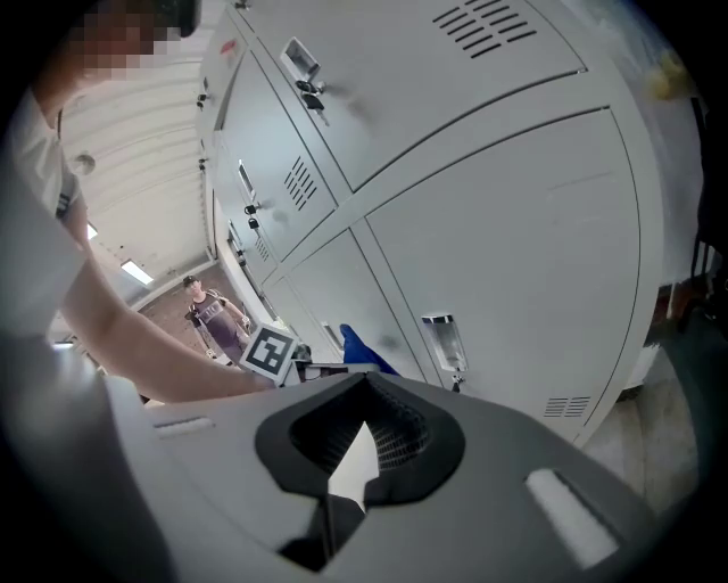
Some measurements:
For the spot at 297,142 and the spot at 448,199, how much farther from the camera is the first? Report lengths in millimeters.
Roughly 53 mm.

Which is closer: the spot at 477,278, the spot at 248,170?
The spot at 477,278.

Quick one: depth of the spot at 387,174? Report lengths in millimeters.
Roughly 161 mm.

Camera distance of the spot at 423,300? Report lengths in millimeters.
Roughly 218 mm.

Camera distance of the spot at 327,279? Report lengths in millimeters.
Roughly 321 mm.

